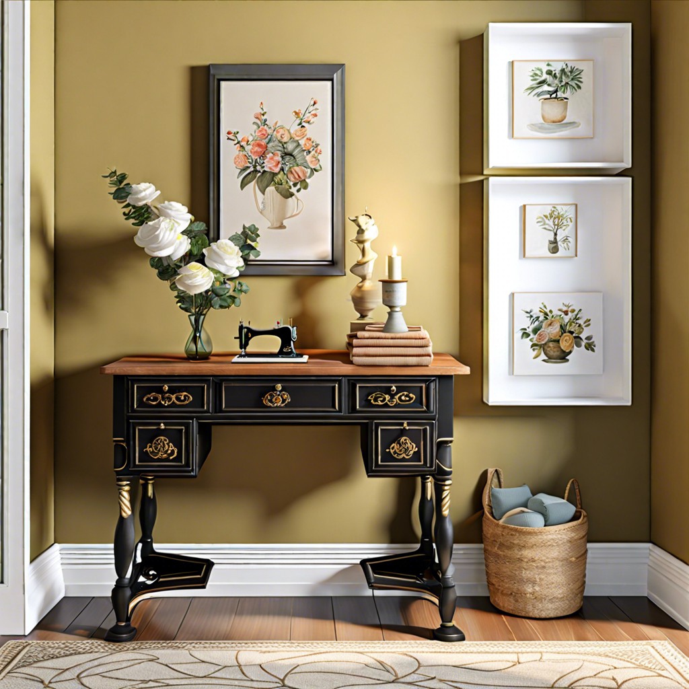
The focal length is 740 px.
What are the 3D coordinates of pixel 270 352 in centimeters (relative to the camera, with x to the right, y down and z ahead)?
(-29, 3, 286)

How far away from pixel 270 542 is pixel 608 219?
5.99 feet

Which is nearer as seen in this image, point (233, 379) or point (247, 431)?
point (233, 379)

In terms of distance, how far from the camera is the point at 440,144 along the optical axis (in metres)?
2.86

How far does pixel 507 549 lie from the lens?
104 inches

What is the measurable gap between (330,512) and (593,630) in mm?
1034

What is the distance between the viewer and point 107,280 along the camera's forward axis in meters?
2.85

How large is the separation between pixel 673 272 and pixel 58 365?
2.36 m

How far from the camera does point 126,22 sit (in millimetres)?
2812

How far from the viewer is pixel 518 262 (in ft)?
9.37

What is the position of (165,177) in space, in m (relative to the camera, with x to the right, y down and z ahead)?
(-0.69, -0.64, 2.84)

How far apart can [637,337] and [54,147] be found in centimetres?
239

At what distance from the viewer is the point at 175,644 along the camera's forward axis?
2.42m

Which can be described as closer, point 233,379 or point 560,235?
point 233,379

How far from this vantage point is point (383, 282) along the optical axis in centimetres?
256

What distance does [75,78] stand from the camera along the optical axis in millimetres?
2818

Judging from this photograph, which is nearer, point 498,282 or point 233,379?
point 233,379

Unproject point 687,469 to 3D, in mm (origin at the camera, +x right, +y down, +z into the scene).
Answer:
(1222, 445, 2621)

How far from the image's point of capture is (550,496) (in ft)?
9.26

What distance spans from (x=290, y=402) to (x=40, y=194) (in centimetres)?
123

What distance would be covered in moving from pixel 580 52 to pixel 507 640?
217cm
